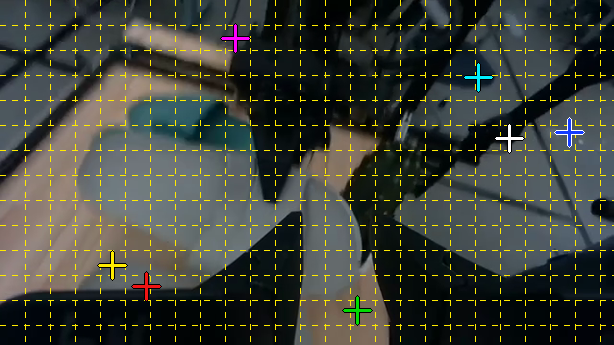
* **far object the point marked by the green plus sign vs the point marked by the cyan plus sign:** The point marked by the cyan plus sign
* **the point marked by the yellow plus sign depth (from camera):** 370 millimeters
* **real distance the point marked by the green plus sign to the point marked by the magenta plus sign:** 2418 millimeters
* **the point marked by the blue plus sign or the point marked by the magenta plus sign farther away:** The point marked by the blue plus sign
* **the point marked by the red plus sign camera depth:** 354 millimeters
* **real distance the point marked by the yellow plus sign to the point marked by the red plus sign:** 55 millimeters
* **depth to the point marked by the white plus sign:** 791 millimeters
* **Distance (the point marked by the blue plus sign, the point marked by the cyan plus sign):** 1545 millimeters
